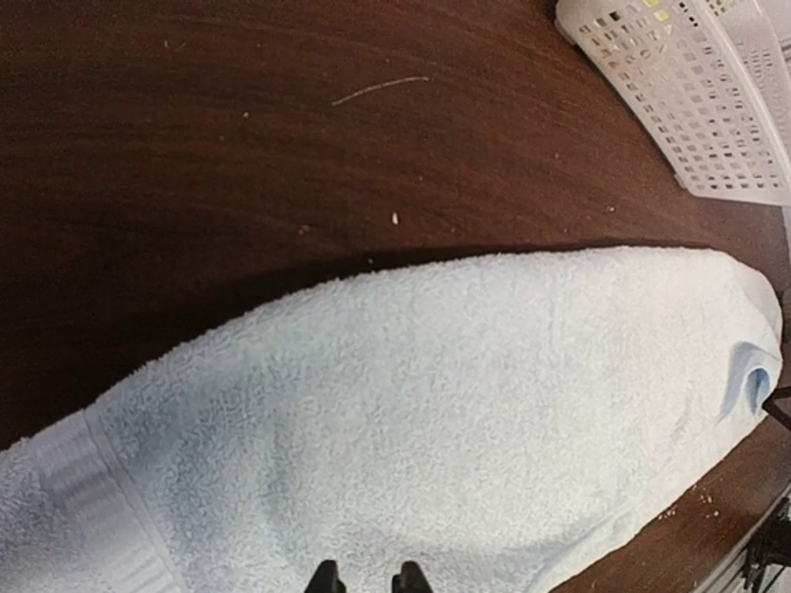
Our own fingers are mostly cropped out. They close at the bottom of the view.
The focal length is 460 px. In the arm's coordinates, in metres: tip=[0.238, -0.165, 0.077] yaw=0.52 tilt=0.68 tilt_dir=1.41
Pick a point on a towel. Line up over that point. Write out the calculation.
Towel: pixel (487, 418)
Spot straight below the gripper: (287, 512)
Gap right in the image ~ 0.087 m
Gap up in the image ~ 0.029 m
Image right, in the arm's axes = (cos(yaw), sin(yaw)) = (cos(0.52), sin(0.52)) = (0.868, 0.497)
Image up, in the arm's axes = (-sin(yaw), cos(yaw)) = (-0.497, 0.868)
Move = gap right * image right + gap up * image up = 0.087 * (0.868, 0.497) + 0.029 * (-0.497, 0.868) = (0.061, 0.068) m
Goal = tip + move = (0.238, -0.165) + (0.061, 0.068) = (0.299, -0.097) m
Length of the move = sqrt(0.061**2 + 0.068**2) = 0.091 m
Lined up before moving (within 0.02 m)? 0.091 >= 0.02, so no
